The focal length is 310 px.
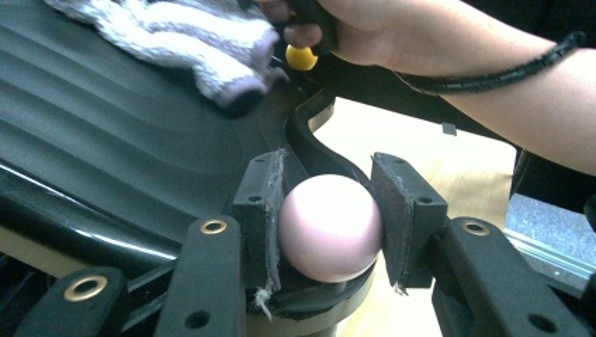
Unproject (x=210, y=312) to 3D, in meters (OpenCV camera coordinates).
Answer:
(-0.015, 0.024, 0.050)

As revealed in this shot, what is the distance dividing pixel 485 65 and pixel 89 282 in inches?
9.93

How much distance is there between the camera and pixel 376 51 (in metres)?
0.23

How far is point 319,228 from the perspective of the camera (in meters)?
0.10

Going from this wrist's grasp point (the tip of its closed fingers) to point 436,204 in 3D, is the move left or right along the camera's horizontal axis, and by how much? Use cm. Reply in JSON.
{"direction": "right", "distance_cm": 2.4}

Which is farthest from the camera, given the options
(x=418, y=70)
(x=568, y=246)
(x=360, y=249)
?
(x=568, y=246)

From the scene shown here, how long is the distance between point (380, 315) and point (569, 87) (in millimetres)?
207

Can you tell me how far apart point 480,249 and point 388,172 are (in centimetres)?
3.4

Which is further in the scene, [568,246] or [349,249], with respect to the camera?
[568,246]

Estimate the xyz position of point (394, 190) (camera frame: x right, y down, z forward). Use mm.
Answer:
(27, 6, 85)

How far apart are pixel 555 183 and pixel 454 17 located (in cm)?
129.7

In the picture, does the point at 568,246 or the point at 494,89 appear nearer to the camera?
the point at 494,89

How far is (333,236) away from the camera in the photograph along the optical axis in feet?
0.33

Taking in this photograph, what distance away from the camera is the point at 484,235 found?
68 mm

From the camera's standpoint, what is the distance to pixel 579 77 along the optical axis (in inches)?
8.27

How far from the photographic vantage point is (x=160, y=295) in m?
0.07

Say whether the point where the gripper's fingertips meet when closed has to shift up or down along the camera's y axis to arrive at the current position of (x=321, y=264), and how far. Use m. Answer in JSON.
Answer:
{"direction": "down", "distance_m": 0.025}

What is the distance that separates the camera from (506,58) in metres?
0.21

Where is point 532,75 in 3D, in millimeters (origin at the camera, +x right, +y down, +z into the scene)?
(162, -65, 209)

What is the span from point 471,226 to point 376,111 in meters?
0.50

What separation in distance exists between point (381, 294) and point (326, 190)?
166 mm

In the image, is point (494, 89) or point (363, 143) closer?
point (494, 89)

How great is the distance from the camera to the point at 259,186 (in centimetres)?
8.5

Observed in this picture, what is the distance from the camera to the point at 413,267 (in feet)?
0.26

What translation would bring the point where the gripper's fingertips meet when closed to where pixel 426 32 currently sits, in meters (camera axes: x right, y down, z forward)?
(0.078, -0.101, 0.094)

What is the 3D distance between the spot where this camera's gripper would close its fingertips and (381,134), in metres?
0.38

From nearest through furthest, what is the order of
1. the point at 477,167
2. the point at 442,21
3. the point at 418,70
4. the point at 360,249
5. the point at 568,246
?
the point at 360,249
the point at 442,21
the point at 418,70
the point at 477,167
the point at 568,246
